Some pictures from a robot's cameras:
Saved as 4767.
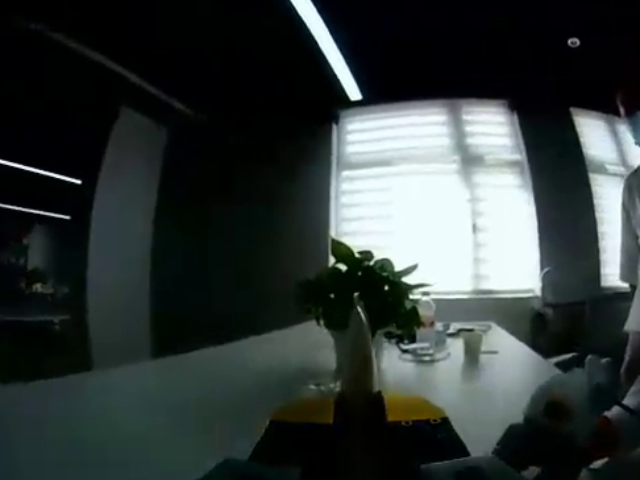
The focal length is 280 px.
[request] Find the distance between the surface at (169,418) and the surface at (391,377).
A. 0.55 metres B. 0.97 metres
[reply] A
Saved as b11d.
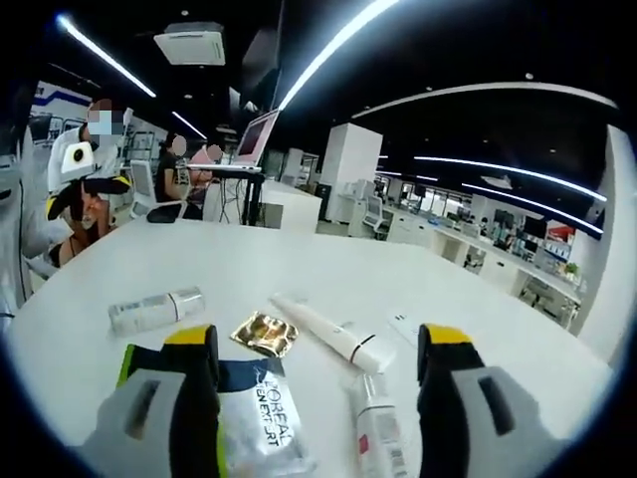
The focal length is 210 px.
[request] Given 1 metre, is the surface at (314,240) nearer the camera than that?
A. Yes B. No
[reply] A
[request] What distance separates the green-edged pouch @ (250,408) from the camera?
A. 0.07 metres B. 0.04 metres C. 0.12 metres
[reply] C
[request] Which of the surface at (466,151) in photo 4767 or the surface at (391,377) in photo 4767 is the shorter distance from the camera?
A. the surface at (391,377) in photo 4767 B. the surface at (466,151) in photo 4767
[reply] A
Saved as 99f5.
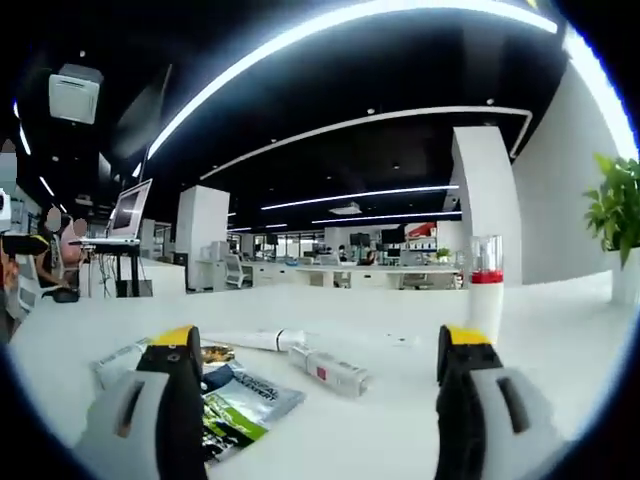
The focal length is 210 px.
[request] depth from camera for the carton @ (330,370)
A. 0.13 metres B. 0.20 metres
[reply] B
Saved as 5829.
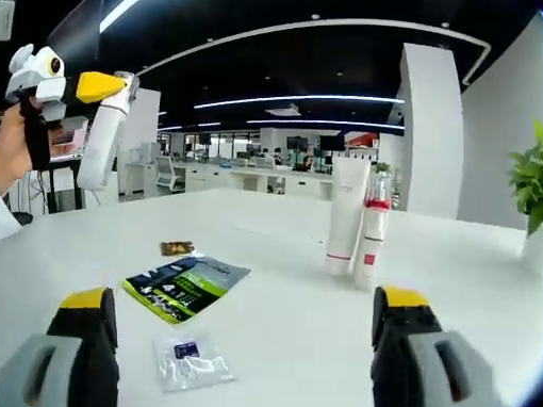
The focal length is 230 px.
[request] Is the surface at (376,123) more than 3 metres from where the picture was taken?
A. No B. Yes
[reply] B
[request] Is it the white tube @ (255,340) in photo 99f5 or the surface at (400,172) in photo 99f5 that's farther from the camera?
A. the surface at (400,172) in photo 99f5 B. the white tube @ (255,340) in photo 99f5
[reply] A
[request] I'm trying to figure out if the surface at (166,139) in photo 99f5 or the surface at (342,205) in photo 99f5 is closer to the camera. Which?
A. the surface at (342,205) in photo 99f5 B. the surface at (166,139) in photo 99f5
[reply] B
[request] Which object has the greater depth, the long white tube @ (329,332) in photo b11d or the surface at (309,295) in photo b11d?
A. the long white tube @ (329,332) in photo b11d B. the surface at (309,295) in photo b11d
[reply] B
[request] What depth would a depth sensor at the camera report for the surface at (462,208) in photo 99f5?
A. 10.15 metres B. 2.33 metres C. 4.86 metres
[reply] B
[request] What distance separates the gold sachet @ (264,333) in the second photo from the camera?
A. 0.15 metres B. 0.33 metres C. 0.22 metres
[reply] C
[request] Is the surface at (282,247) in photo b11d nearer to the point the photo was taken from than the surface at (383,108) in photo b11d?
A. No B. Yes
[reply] B
